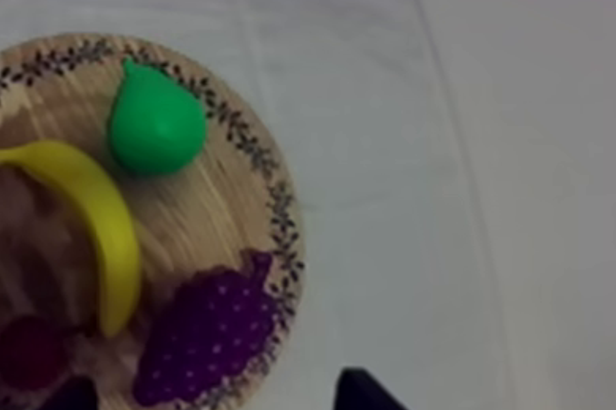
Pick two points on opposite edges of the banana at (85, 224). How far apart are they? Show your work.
True size ≈ 12.8 cm
Edge pixels: (33, 142), (136, 303)
Apparent size = sqrt((136 - 33)^2 + (303 - 142)^2) = 191 px
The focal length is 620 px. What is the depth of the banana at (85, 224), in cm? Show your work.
Depth = focal length * true size / apparent size = 620 * 12.8 / 191 = 41.5 cm
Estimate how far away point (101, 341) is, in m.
0.414
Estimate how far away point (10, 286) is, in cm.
39.1
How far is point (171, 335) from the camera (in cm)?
39.9
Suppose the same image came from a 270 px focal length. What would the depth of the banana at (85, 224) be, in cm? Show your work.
Depth = focal length * true size / apparent size = 270 * 12.8 / 191 = 18.1 cm
